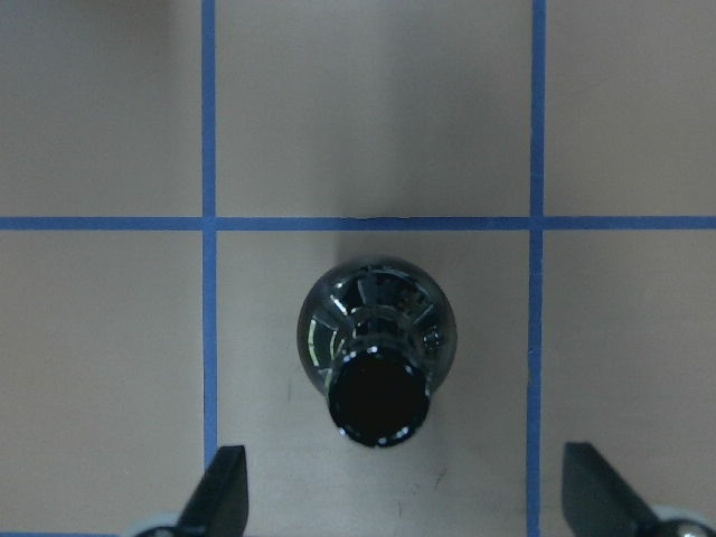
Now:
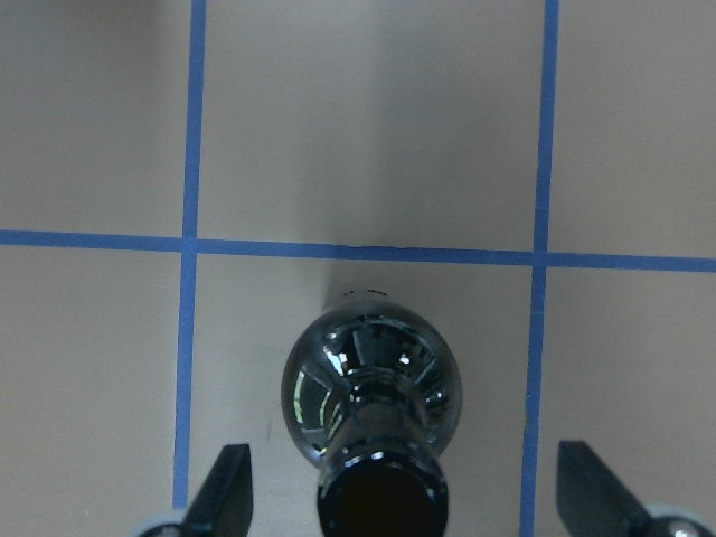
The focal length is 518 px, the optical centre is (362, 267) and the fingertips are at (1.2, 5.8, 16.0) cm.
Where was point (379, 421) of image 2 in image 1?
[376, 333]
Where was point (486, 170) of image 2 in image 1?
[482, 143]
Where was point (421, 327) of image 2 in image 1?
[421, 277]
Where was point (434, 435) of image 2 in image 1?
[432, 371]
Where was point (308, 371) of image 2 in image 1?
[318, 319]
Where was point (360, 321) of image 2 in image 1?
[364, 271]
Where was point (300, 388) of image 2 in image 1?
[313, 334]
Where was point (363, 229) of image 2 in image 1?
[369, 202]
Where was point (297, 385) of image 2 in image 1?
[310, 331]
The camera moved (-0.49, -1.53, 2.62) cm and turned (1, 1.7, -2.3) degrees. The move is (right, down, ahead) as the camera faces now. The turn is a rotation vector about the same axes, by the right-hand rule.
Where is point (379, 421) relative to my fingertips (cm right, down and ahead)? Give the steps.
Match in image 1: (376, 333)
Lens distortion: small
Without the rotation = (376, 333) rotated by (-1, -1.7, 2.3) degrees = (358, 342)
Disparity in y = 342 - 421 = -79 px
Pixels from centre = 342 - 267 = 75 px
Depth = (focal length * move down - pixels from centre * move ahead) / disparity = (518 * (-1.53) - 75 * 2.62) / (-79) = (-792.54 - 196.5) / (-79) = -989.04 / (-79) = 12.5 cm
Right of the camera = (x - centre x) * depth / focal length = (379 - 362) * 12.5 / 518 = 0.4 cm
Down from the camera = (y - centre y) * depth / focal length = (421 - 267) * 12.5 / 518 = 3.7 cm
Offset = (right, down, depth) - fingertips = (0.4, 3.7, 12.5) - (1.2, 5.8, 16.0) = (-0.8, -2.1, -3.5) cm
Would the fingertips close on that exact spot? no
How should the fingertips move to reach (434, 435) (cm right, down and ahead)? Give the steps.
Match in image 1: (432, 371)
Lens distortion: small
Without the rotation = (432, 371) rotated by (-1, -1.7, 2.3) degrees = (412, 382)
Disparity in y = 382 - 435 = -53 px
Pixels from centre = 382 - 267 = 115 px
Depth = (focal length * move down - pixels from centre * move ahead) / disparity = (518 * (-1.53) - 115 * 2.62) / (-53) = (-792.54 - 301.3) / (-53) = -1093.84 / (-53) = 20.6 cm
Right of the camera = (x - centre x) * depth / focal length = (434 - 362) * 20.6 / 518 = 2.9 cm
Down from the camera = (y - centre y) * depth / focal length = (435 - 267) * 20.6 / 518 = 6.7 cm
Offset = (right, down, depth) - fingertips = (2.9, 6.7, 20.6) - (1.2, 5.8, 16.0) = (1.7, 0.9, 4.6) cm
Would the fingertips close on that exact spot? no
